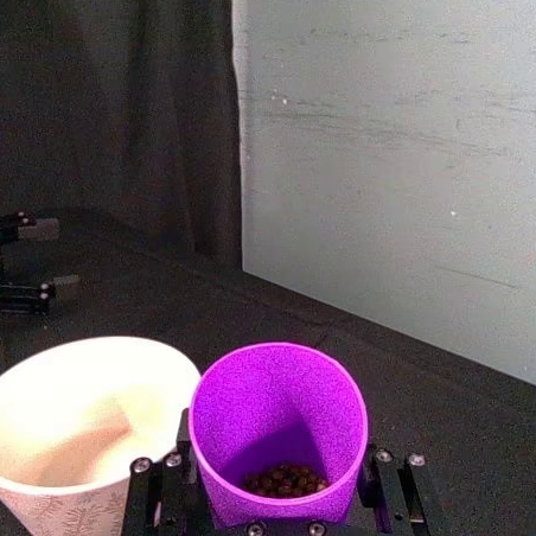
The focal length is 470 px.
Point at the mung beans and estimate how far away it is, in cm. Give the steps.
Location: (285, 482)
Opposite edges: (243, 482), (326, 482)
Size in pixels = 326 - 243 = 83 px
Real size ≈ 3.0 cm
Distance from the camera = focal length × real size / size in pixels = 470 × 3.0 / 83 = 17.0 cm
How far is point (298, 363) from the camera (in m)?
0.158
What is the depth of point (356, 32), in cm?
71.6
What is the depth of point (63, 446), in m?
0.319
